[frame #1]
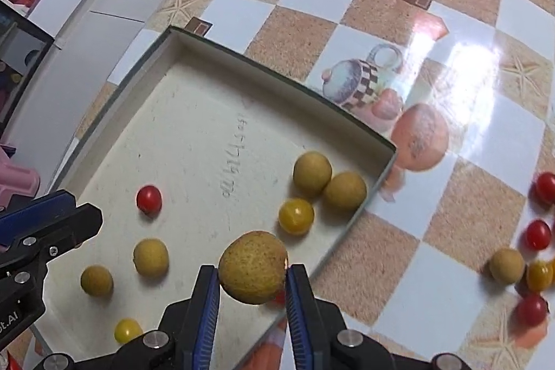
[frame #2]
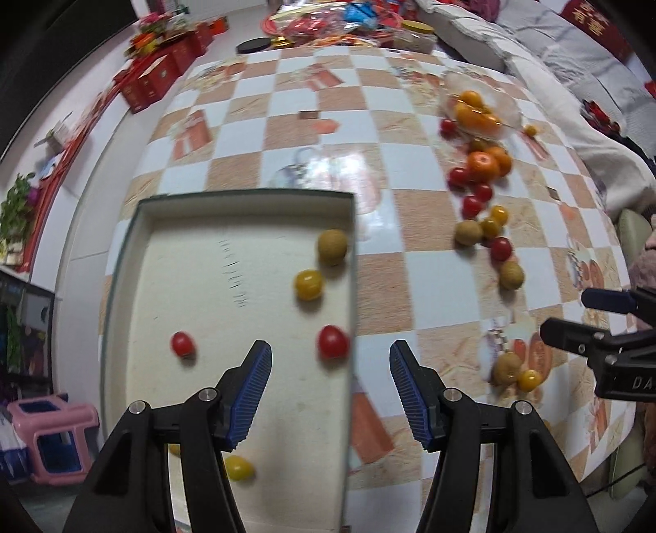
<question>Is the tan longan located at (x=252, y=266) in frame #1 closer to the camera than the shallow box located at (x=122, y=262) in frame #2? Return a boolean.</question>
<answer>true</answer>
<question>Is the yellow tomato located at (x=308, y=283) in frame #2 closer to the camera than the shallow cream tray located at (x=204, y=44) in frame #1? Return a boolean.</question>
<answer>true</answer>
